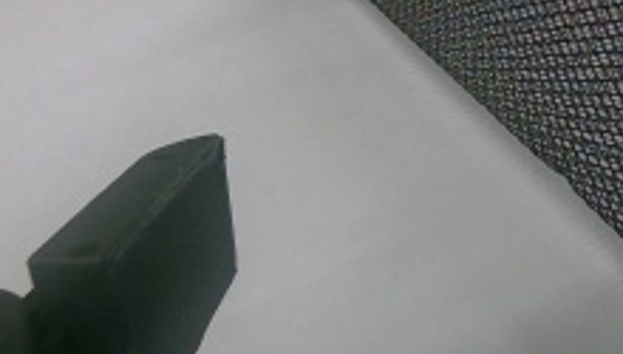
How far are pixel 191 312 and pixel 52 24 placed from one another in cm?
26.2

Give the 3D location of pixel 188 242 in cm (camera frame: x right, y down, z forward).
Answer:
(-1.8, 1.0, 9.5)

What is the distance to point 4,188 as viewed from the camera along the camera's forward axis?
9.35 inches

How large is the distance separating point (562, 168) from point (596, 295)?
0.166 ft

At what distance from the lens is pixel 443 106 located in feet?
0.768

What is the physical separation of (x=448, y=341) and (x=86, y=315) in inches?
4.45

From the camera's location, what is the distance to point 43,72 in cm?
28.9

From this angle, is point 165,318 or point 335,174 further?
point 335,174

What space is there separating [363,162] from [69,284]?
0.501 ft

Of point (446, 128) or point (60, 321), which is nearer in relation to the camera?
point (60, 321)

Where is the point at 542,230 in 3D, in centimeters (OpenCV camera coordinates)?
(7.3, 1.7, 18.5)

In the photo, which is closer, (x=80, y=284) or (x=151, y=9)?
(x=80, y=284)

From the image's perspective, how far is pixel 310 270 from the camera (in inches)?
7.47

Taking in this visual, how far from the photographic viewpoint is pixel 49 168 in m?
0.242

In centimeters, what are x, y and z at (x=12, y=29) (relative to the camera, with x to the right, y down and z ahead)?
(-13.9, -7.0, 31.9)

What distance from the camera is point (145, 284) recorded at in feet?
0.268

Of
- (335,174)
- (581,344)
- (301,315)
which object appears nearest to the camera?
(581,344)

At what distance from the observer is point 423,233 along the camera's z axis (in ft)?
0.631

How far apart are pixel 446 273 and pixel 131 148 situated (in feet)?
0.424

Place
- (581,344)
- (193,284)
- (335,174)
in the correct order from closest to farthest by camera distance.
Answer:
(193,284) < (581,344) < (335,174)

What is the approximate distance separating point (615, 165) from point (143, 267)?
169mm

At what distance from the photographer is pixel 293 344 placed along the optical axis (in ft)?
0.567

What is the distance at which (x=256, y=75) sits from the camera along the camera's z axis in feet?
0.873
